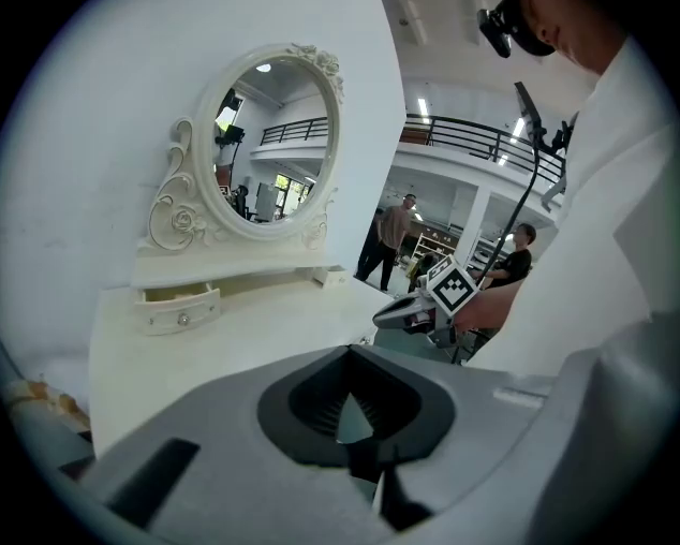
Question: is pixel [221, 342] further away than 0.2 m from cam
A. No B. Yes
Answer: B

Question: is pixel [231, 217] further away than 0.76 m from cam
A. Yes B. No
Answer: B

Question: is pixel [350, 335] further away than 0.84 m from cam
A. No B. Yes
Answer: A

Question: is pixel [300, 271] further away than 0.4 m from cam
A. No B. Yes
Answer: B

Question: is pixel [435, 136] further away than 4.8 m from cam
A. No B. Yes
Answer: A

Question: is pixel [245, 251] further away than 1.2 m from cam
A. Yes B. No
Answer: B

